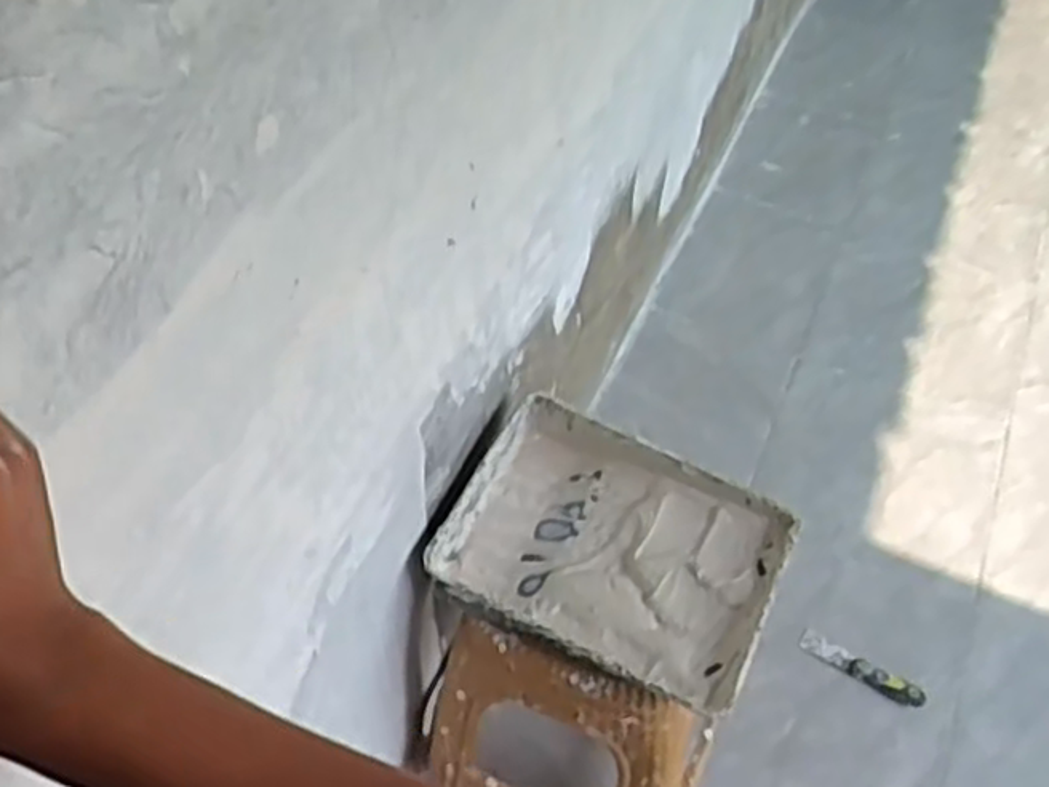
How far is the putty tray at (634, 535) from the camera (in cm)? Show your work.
Endpoints: (468, 482), (762, 622)
True size ≈ 37.3 cm
Size in pixels = √((762 − 468)² + (622 − 482)²) = 326 px
Focal length ≈ 1050 px
Distance from the camera = focal length × true size ÷ size in pixels = 1050 × 37.3 ÷ 326 = 120.1 cm
